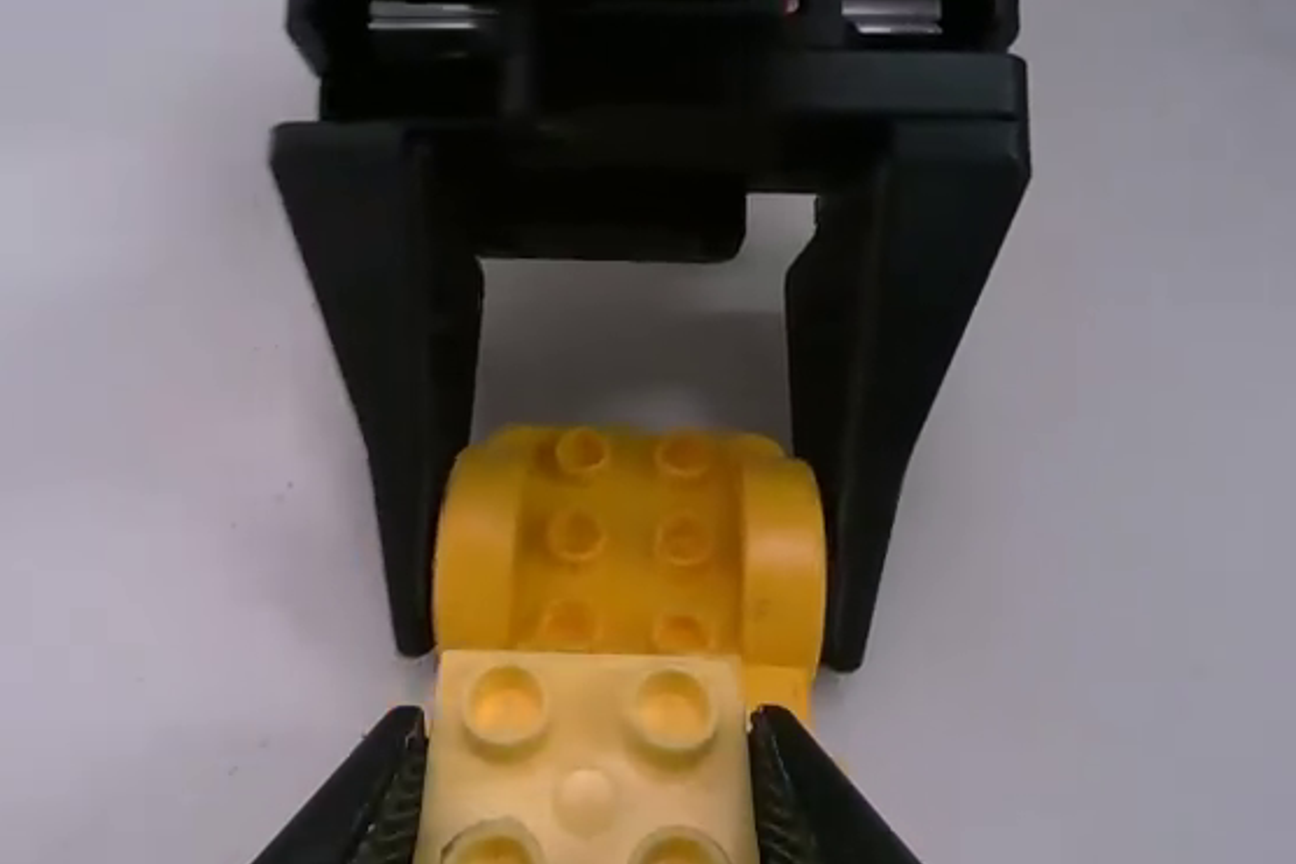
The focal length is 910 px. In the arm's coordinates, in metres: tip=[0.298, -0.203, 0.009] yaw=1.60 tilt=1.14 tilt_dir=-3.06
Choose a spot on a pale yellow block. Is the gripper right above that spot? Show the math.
Pale yellow block: pixel (588, 804)
Where the gripper would land: (579, 760)
Offset right in the image ≈ 0.001 m
Offset up in the image ≈ -0.005 m
Image right, in the arm's axes = (cos(yaw), sin(yaw)) = (cos(1.60), sin(1.60)) = (-0.029, 1.000)
Image up, in the arm's axes = (-sin(yaw), cos(yaw)) = (-1.000, -0.029)
Move = offset right × image right + offset up × image up = 0.001 × (-0.029, 1.000) + (-0.005) × (-1.000, -0.029) = (0.005, 0.001) m
Target = tip + move = (0.298, -0.203) + (0.005, 0.001) = (0.303, -0.202) m
Length of the move = √(0.005² + 0.001²) = 0.005 m
Lined up (within 0.02 m)? 0.005 < 0.02, so yes
